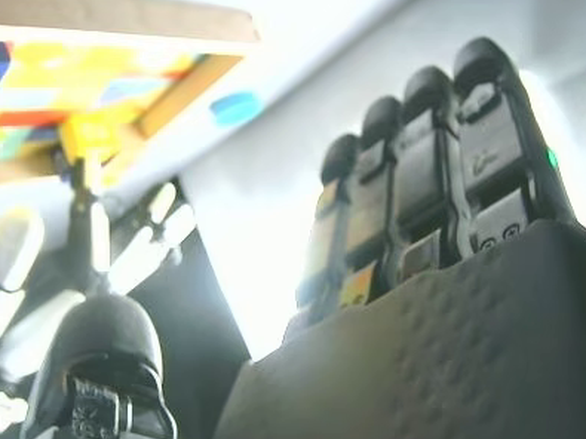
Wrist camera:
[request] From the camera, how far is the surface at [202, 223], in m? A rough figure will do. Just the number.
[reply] 0.76
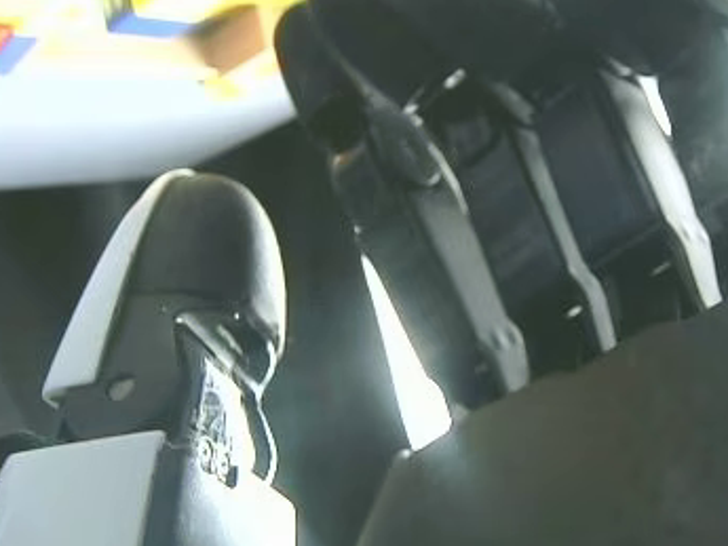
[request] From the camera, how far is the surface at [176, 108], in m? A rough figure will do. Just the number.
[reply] 0.66
